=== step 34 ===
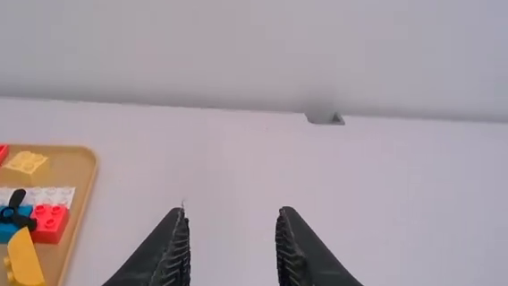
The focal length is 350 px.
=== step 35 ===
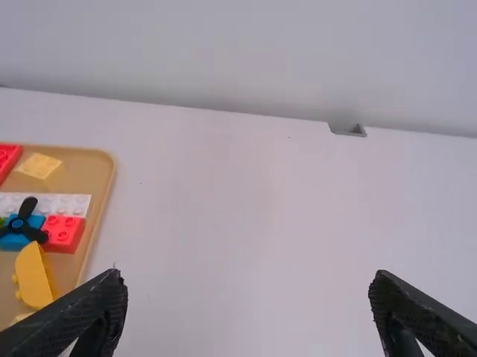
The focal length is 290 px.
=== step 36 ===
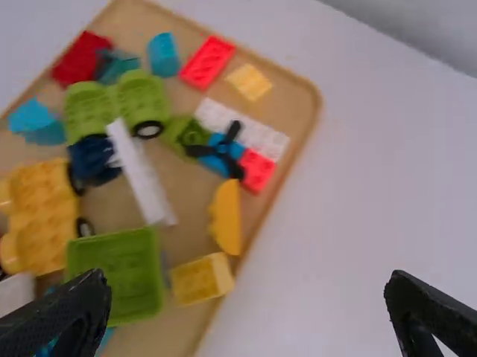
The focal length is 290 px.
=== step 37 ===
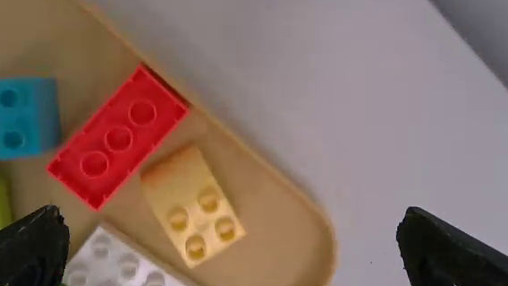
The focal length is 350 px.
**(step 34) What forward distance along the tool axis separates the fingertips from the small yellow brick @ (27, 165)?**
About 10.4 inches.

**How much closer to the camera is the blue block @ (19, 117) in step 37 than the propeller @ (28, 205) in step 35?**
5.7 inches.

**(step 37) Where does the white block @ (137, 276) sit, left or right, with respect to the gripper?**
Left.

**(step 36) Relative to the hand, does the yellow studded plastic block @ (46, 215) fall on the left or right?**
Left.

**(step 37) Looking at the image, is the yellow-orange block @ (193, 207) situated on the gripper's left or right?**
Left.

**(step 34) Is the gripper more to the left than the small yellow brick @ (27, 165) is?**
No.

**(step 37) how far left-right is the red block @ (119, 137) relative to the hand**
2.1 inches to the left.

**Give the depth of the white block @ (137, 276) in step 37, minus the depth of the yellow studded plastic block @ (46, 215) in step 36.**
-2.5 inches.

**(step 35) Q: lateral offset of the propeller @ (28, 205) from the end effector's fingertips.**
8.6 inches to the left.

